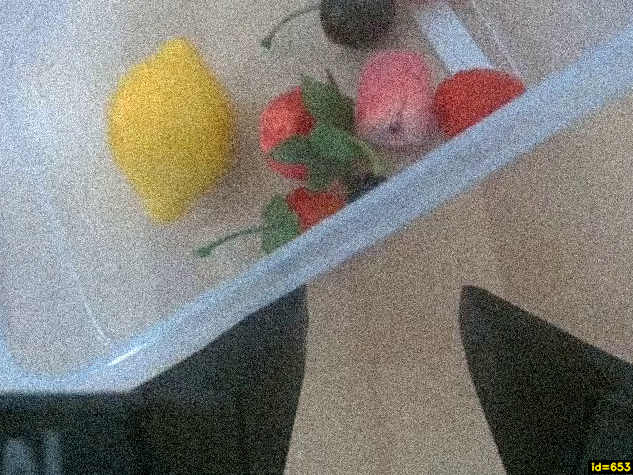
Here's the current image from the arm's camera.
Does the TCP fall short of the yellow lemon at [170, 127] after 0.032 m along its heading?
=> Yep
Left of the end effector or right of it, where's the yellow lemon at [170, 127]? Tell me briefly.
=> Easy: left.
